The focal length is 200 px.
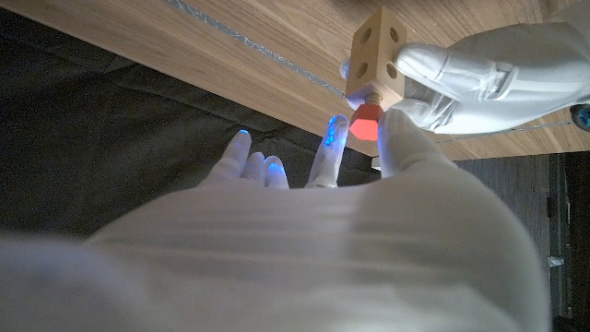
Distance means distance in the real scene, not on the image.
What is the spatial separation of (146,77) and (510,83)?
0.639m

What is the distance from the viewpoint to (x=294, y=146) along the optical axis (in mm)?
720

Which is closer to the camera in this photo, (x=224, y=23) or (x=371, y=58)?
(x=371, y=58)

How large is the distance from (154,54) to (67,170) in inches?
11.27

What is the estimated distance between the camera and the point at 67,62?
0.426 metres

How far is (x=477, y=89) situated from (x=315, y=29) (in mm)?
242

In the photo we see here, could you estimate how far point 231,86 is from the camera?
0.517 m

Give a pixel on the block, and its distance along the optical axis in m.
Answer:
(377, 55), 0.141 m

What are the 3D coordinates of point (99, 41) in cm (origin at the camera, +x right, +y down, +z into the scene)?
(-41.3, -25.2, 42.4)

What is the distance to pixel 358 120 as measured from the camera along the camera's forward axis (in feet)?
0.489

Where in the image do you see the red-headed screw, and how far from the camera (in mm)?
(366, 120), 146 mm

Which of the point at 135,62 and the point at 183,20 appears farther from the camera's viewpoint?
the point at 135,62

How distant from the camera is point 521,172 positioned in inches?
55.32

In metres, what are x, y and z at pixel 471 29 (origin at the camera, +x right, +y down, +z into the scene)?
(0.231, -0.177, 0.274)

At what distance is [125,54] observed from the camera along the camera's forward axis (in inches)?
17.84

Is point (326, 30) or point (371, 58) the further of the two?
point (326, 30)

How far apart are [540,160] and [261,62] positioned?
186.9 centimetres

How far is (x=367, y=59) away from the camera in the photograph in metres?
0.150

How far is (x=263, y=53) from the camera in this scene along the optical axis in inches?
15.08
